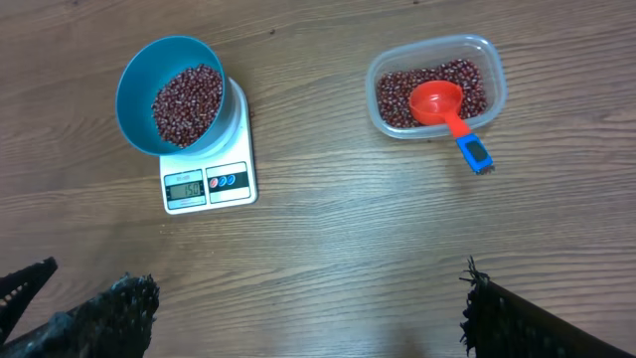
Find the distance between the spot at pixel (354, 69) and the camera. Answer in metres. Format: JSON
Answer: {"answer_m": 0.490}
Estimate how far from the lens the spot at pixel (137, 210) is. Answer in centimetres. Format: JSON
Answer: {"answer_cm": 53.3}
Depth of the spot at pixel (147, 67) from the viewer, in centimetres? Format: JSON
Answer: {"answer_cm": 46.5}
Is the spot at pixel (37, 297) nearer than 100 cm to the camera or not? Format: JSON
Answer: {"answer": true}
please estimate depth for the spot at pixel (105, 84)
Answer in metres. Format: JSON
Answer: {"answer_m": 0.584}
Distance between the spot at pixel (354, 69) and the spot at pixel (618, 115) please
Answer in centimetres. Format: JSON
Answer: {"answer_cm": 34.9}
